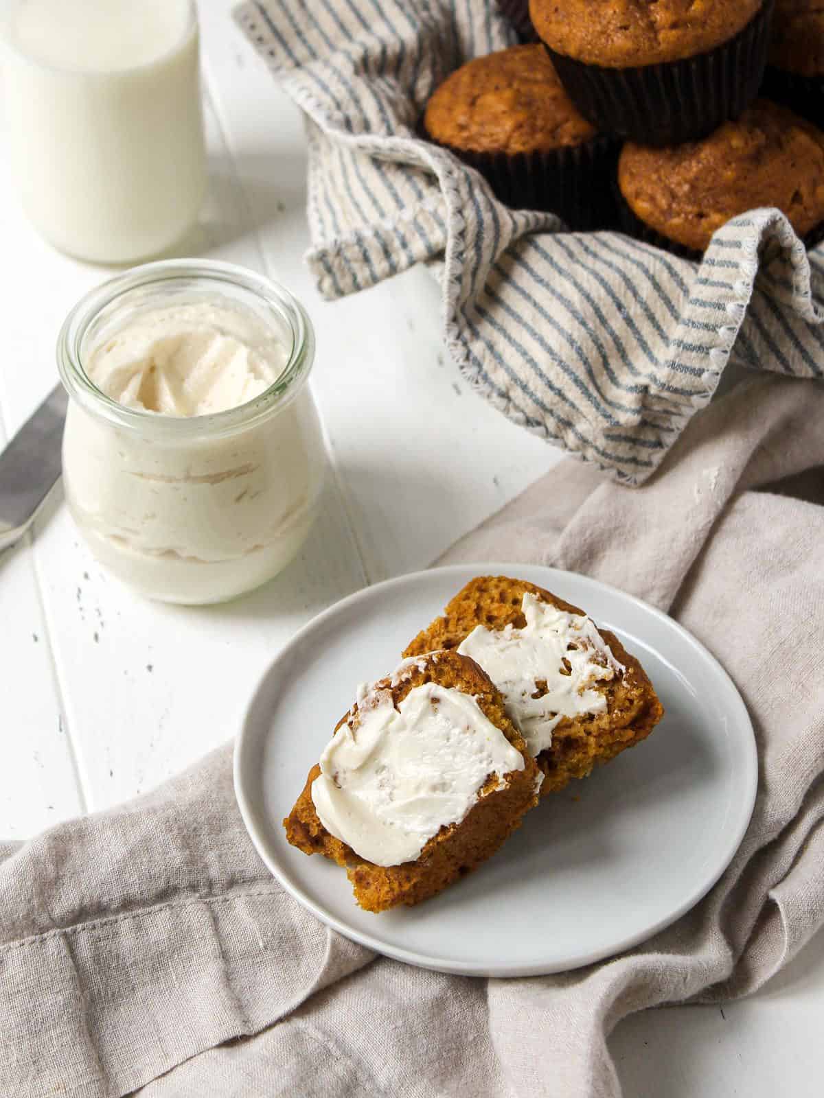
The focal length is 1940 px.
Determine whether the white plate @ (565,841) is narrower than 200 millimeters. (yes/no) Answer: Yes
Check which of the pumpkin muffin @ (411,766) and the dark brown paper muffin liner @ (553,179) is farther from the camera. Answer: dark brown paper muffin liner
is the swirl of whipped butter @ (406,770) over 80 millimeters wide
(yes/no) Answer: No
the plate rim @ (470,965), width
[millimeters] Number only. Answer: 139
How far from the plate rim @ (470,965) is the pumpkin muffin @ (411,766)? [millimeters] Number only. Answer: 53
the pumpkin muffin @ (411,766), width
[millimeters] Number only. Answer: 65
